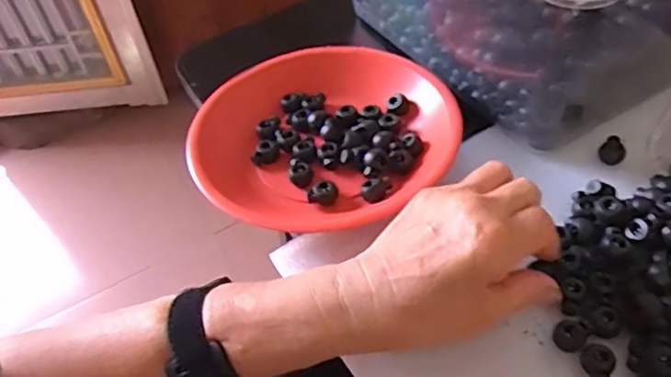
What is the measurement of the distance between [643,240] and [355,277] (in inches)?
7.23

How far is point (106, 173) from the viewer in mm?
1577

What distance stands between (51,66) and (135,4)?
33.0cm

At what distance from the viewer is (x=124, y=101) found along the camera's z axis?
1469mm

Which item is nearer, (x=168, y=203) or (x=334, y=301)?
(x=334, y=301)

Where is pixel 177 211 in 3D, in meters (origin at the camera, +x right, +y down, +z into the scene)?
(-0.416, 0.062, 1.633)

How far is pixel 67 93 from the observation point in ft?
4.68

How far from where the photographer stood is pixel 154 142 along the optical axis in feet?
5.05

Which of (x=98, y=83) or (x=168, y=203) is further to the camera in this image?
(x=168, y=203)

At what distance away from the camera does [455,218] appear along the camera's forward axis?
0.32m

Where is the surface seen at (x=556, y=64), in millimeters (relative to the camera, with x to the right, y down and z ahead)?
(152, -85, 424)

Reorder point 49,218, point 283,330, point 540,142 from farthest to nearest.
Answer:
point 49,218 → point 540,142 → point 283,330

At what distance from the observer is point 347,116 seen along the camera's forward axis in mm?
476

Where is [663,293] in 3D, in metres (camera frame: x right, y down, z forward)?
(0.185, 0.059, 0.350)

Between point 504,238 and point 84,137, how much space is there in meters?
1.41

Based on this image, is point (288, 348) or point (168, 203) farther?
point (168, 203)

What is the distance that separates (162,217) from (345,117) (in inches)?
49.57

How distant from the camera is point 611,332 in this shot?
350 millimetres

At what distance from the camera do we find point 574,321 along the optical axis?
0.36 metres

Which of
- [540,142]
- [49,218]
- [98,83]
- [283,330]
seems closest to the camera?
[283,330]

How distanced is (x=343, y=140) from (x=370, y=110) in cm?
4.0

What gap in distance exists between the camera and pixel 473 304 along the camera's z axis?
317mm

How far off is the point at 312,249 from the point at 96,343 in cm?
14.5
